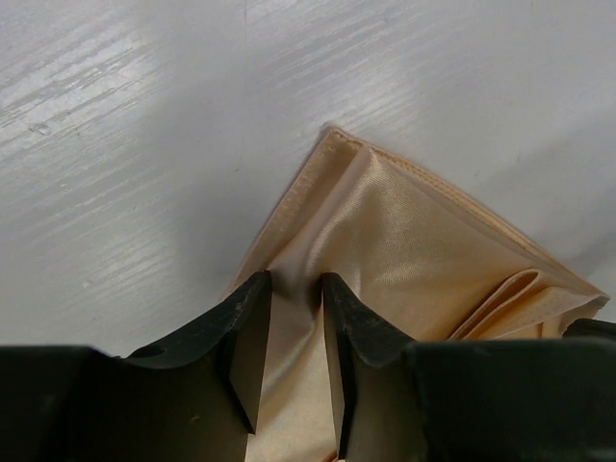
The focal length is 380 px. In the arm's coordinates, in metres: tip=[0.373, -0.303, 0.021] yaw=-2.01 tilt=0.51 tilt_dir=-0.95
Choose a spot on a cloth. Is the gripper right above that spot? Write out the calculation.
Cloth: pixel (422, 254)
Going straight down, the gripper lands at: (294, 274)
Gap right in the image ~ 0.057 m
Gap up in the image ~ 0.000 m
Image right, in the arm's axes = (cos(yaw), sin(yaw)) = (cos(-2.01), sin(-2.01)) = (-0.425, -0.905)
Image up, in the arm's axes = (-sin(yaw), cos(yaw)) = (0.905, -0.425)
Move = gap right * image right + gap up * image up = 0.057 * (-0.425, -0.905) + 0.000 * (0.905, -0.425) = (-0.024, -0.052) m
New position = tip + move = (0.373, -0.303) + (-0.024, -0.052) = (0.349, -0.355) m
Distance to move = sqrt((-0.024)**2 + (-0.052)**2) = 0.057 m
Lined up (within 0.02 m)? 0.057 >= 0.02, so no
